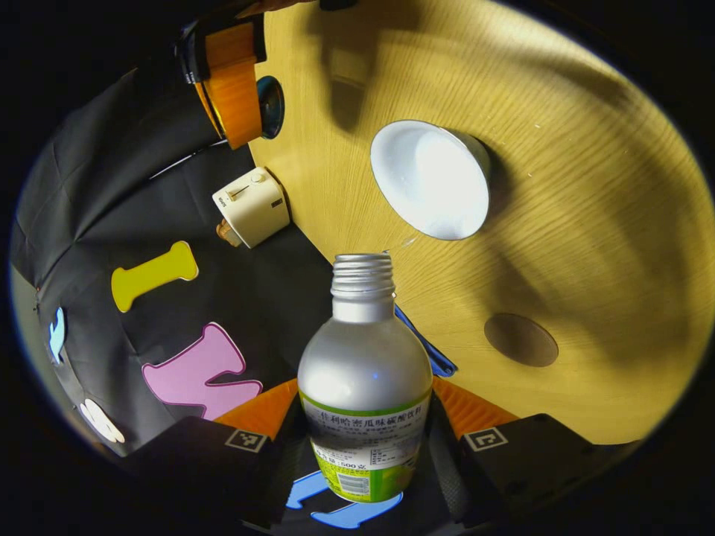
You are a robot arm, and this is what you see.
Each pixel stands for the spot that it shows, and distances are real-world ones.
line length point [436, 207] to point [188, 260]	62.5 centimeters
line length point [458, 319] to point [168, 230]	70.3 centimeters
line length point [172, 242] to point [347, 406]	67.1 centimeters
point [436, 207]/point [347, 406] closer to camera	Point [347, 406]
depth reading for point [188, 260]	51.2 centimeters
